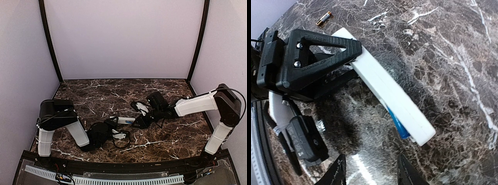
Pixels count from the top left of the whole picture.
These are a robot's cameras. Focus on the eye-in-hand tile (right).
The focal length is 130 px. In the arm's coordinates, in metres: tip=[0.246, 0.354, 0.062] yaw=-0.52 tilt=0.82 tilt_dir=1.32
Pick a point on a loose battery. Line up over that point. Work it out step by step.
Loose battery: pixel (323, 18)
Where the gripper would land: (384, 152)
Gap right in the picture ≈ -0.120 m
Gap up in the picture ≈ 0.258 m
Picture right, in the arm's axes = (cos(yaw), sin(yaw)) = (cos(-0.52), sin(-0.52)) = (0.868, -0.497)
Picture up, in the arm's axes = (-sin(yaw), cos(yaw)) = (0.497, 0.868)
Move = gap right * picture right + gap up * picture up = -0.120 * (0.868, -0.497) + 0.258 * (0.497, 0.868) = (0.024, 0.284) m
Goal = tip + move = (0.246, 0.354) + (0.024, 0.284) = (0.270, 0.638) m
Length of the move = sqrt(0.024^2 + 0.284^2) = 0.285 m
Already lined up (within 0.02 m)? 0.285 >= 0.02, so no
